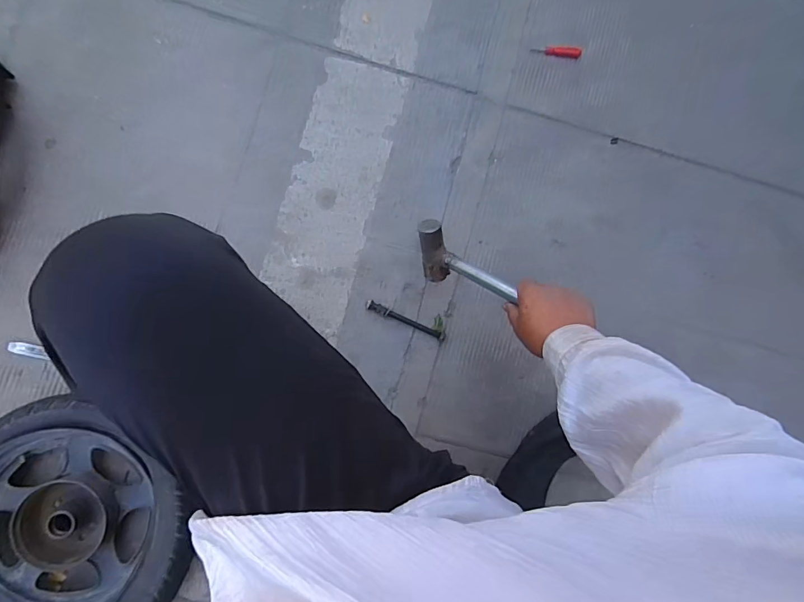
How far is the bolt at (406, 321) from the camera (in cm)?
71.7
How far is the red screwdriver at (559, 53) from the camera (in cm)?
78.2
